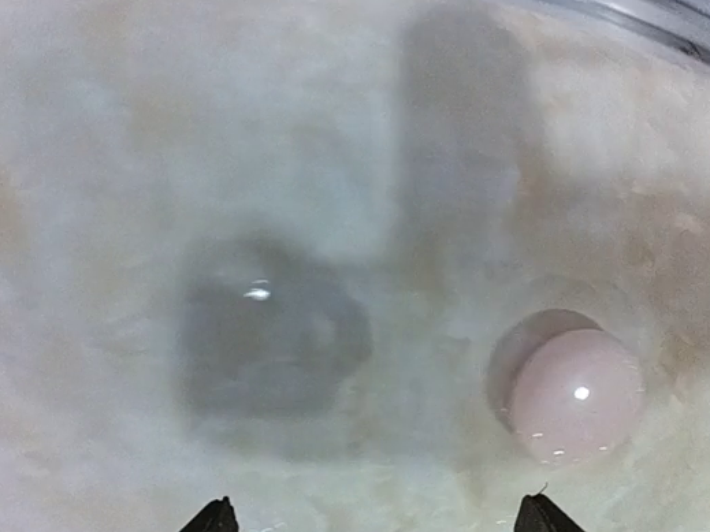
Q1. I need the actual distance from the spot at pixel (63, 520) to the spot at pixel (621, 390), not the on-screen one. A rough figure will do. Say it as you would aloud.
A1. Twenty-five centimetres

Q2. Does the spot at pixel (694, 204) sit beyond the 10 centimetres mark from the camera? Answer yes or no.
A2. Yes

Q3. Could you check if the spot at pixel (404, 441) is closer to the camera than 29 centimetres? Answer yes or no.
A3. Yes

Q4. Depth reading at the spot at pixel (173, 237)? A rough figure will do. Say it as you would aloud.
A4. Fifteen centimetres

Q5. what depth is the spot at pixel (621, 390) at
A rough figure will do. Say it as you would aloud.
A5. Sixteen centimetres

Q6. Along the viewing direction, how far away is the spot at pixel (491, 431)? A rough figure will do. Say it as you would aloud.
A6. Sixteen centimetres

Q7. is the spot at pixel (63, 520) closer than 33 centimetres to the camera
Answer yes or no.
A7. Yes

